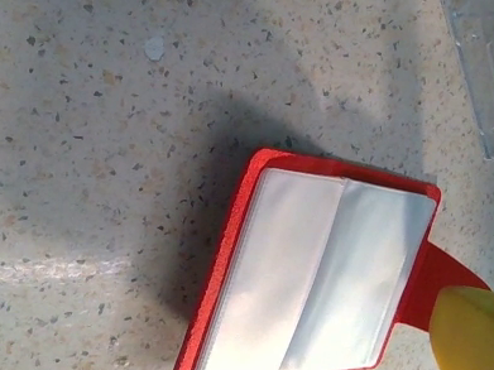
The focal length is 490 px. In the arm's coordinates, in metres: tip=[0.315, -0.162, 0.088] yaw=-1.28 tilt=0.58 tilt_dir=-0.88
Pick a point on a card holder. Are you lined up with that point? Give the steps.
Card holder: at (312, 289)
Going straight down, the gripper lands at: (61, 185)
Error right in the picture ~ 0.107 m
Error up in the picture ~ -0.068 m
Picture right, in the arm's axes = (cos(yaw), sin(yaw)) = (cos(-1.28), sin(-1.28)) = (0.287, -0.958)
Picture up, in the arm's axes = (-sin(yaw), cos(yaw)) = (0.958, 0.287)
Move = error right * picture right + error up * picture up = 0.107 * (0.287, -0.958) + (-0.068) * (0.958, 0.287) = (-0.034, -0.122) m
Goal = tip + move = (0.315, -0.162) + (-0.034, -0.122) = (0.281, -0.284) m
Distance to move = sqrt((-0.034)**2 + (-0.122)**2) = 0.127 m
Lined up (within 0.02 m)? 0.127 >= 0.02, so no
